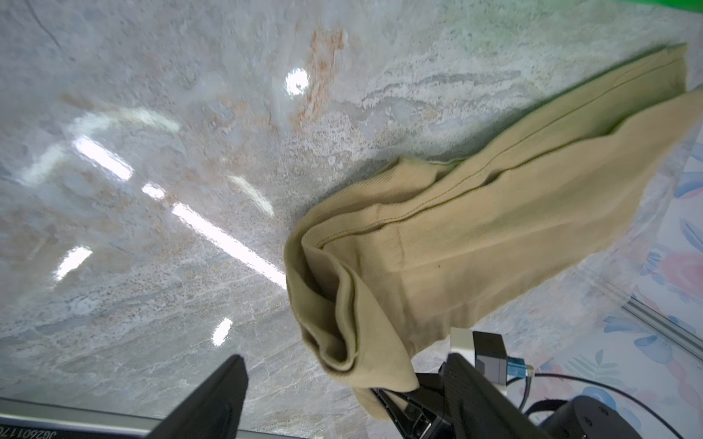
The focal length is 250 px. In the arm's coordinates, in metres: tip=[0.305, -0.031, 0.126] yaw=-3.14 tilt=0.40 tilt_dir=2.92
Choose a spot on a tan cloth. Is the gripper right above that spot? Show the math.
Tan cloth: at (435, 240)
Where the gripper would land: (289, 218)
Gap right in the picture: about 0.125 m
Gap up in the picture: about -0.038 m
Picture right, in the arm's axes = (cos(yaw), sin(yaw)) = (cos(-3.14), sin(-3.14)) = (-1.000, -0.002)
Picture up, in the arm's axes = (-sin(yaw), cos(yaw)) = (0.002, -1.000)
Move = gap right * picture right + gap up * picture up = 0.125 * (-1.000, -0.002) + (-0.038) * (0.002, -1.000) = (-0.125, 0.038) m
Goal = tip + move = (0.305, -0.031) + (-0.125, 0.038) = (0.180, 0.007) m
Length of the move = sqrt((-0.125)^2 + 0.038^2) = 0.131 m
Lined up (within 0.02 m)? 0.131 >= 0.02, so no
